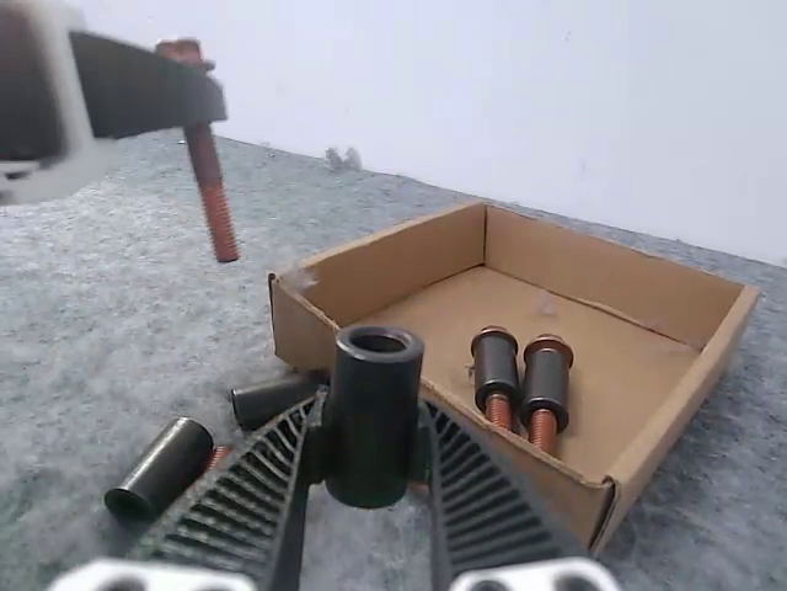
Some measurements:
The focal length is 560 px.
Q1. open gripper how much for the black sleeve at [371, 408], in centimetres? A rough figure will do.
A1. 2 cm.

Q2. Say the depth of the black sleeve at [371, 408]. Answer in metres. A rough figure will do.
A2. 0.10 m.

